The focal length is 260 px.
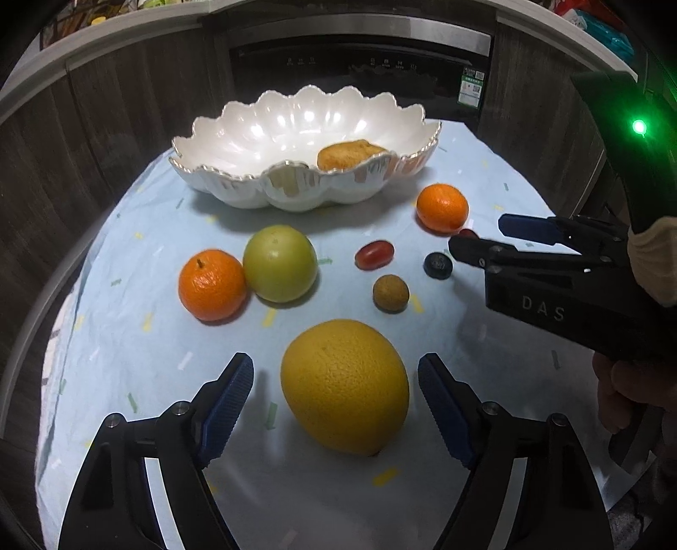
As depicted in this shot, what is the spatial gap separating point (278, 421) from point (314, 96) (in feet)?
1.307

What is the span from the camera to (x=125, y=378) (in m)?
0.125

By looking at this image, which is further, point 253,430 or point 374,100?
point 374,100

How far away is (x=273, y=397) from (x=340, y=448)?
53 millimetres

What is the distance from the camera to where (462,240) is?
147mm

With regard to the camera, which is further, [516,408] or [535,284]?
[516,408]

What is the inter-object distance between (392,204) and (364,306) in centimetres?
11.6

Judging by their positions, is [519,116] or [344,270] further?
[519,116]

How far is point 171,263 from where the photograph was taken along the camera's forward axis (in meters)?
0.188

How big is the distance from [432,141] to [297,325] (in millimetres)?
173

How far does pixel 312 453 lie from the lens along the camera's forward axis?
0.109 meters

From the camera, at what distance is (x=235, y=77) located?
46.2 centimetres

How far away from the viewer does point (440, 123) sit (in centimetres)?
20.5

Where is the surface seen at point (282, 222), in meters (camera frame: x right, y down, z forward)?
(-0.045, -0.056, 0.215)

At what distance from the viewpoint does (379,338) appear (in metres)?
0.103

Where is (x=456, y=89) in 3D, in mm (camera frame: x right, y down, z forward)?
(238, -388, 356)

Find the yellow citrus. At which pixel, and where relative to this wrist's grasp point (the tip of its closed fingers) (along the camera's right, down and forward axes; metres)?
[345,385], offset (0.004, -0.001, -0.044)

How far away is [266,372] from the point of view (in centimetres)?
13.8
